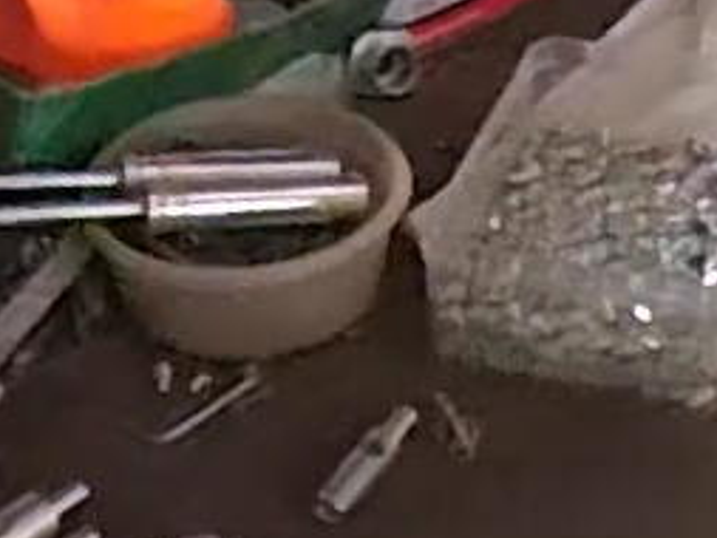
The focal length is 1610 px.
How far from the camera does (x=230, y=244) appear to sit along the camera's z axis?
56.4cm

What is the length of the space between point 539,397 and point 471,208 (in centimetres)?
8.2

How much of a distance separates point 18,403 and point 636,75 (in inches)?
11.75

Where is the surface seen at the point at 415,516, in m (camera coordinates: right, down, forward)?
(0.017, 0.076, 0.498)

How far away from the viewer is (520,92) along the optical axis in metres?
0.63

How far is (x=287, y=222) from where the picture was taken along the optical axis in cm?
56.8

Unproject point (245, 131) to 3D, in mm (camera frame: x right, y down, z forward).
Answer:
(-42, -51, 595)

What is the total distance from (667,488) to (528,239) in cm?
10.3

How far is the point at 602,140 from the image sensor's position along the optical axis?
0.63m

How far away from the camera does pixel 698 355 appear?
1.711 ft

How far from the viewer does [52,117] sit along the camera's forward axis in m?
0.60

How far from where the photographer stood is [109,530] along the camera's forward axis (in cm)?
48.6

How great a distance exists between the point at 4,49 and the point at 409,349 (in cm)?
21.6

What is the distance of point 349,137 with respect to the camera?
1.935ft

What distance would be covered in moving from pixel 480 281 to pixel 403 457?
2.80 inches

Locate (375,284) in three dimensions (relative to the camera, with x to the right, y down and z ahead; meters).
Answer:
(0.006, 0.005, 0.573)

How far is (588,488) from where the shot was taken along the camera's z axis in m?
0.51
